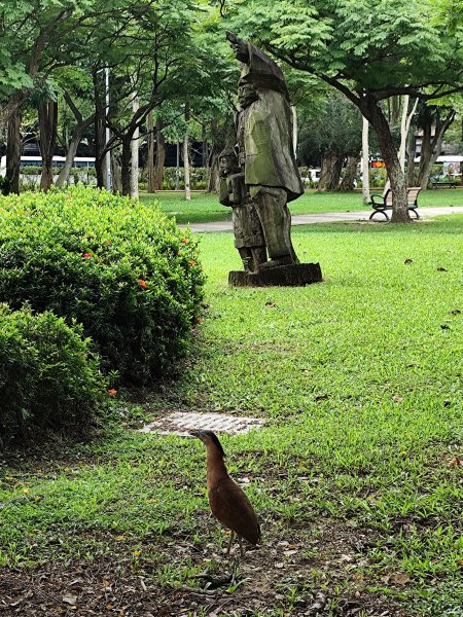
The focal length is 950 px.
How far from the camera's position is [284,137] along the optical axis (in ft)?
37.9

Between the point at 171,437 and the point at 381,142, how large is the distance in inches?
772

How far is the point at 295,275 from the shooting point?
11625mm

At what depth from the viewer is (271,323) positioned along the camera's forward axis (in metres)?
9.14

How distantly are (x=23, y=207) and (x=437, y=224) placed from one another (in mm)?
16123

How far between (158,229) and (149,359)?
1980mm

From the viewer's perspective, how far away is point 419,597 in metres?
3.54

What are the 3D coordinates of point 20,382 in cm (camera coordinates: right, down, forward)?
(-119, 41, 533)

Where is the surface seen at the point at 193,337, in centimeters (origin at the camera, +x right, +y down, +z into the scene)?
(-34, 27, 857)

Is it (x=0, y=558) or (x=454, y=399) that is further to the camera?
(x=454, y=399)

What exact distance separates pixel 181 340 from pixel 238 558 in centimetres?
355

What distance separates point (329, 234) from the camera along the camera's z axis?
1992cm

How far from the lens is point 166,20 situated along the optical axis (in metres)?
21.8

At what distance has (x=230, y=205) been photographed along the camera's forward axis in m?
11.8

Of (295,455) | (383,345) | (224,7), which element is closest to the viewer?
(295,455)

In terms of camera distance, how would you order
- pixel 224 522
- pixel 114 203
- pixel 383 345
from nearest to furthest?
pixel 224 522 → pixel 383 345 → pixel 114 203

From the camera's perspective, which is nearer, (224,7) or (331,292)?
(331,292)

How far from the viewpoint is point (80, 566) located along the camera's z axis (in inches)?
152

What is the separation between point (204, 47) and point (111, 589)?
22080mm

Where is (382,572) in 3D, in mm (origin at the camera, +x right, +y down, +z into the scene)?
(599, 1048, 3762)

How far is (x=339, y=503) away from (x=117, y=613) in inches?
54.0

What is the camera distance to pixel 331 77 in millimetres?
23047

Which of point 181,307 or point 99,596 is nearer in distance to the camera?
point 99,596
